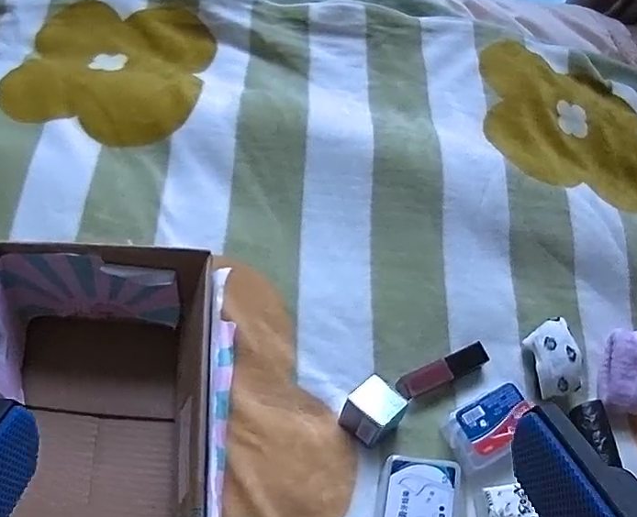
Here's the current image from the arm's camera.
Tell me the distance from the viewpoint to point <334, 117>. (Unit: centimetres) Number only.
58.0
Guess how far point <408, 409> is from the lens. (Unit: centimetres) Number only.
45.8
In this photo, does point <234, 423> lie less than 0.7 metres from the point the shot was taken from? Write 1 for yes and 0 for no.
1
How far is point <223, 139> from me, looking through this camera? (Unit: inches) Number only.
21.8
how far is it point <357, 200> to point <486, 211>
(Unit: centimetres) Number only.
13.1
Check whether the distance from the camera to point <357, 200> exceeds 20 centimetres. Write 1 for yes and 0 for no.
1
